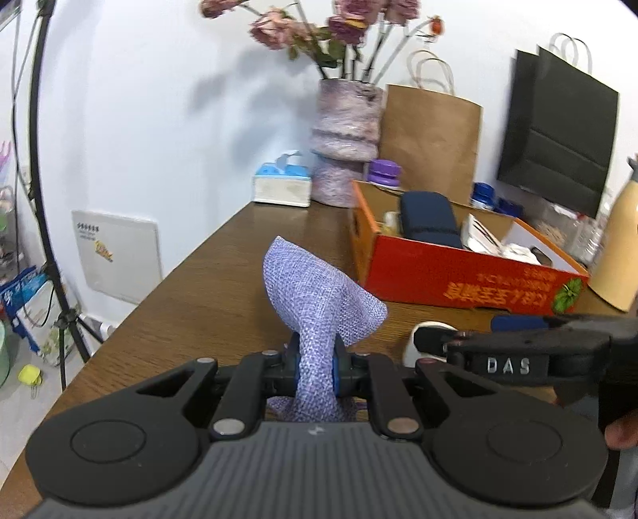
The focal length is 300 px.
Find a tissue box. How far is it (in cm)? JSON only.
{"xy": [282, 183], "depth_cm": 50.3}
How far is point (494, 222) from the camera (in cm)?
47.5
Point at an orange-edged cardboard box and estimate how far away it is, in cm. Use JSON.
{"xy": [397, 269], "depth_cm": 27.4}
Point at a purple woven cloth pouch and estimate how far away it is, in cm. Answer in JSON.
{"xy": [311, 300], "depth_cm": 15.0}
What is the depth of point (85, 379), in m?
0.15
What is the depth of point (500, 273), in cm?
27.3
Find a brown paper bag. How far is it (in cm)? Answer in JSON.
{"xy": [430, 130], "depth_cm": 50.1}
